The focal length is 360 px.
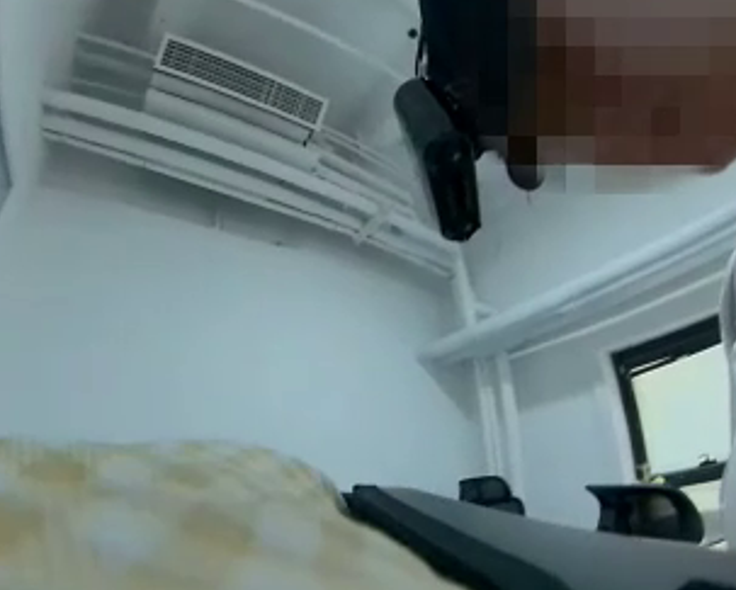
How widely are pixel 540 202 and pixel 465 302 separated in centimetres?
103.1

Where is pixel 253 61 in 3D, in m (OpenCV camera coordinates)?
(-0.693, -1.497, 2.045)

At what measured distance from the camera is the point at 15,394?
111.4 centimetres

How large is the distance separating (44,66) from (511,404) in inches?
131.40

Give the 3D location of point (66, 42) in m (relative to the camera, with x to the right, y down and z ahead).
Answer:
(-1.480, -1.317, 1.288)

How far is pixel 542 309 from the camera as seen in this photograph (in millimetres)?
2125

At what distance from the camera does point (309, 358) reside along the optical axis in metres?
2.219

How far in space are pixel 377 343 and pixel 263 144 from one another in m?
1.529

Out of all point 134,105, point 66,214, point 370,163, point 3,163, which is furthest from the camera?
point 370,163

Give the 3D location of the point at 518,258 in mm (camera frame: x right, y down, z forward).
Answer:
(1169, -285, 2777)

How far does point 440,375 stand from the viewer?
2.896 metres

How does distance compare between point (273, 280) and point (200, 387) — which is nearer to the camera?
point (200, 387)

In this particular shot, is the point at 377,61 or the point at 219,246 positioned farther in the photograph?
the point at 219,246

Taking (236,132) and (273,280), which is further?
(273,280)

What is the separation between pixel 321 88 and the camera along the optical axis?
7.497ft

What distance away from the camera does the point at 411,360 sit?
2754 mm

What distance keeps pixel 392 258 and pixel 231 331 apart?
5.275 feet

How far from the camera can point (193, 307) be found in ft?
6.168

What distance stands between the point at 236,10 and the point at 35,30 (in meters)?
1.131

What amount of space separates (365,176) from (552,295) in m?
1.402

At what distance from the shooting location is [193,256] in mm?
2017

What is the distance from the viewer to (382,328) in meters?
2.709

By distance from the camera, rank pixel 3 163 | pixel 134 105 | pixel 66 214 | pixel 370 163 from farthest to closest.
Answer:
pixel 370 163, pixel 134 105, pixel 66 214, pixel 3 163
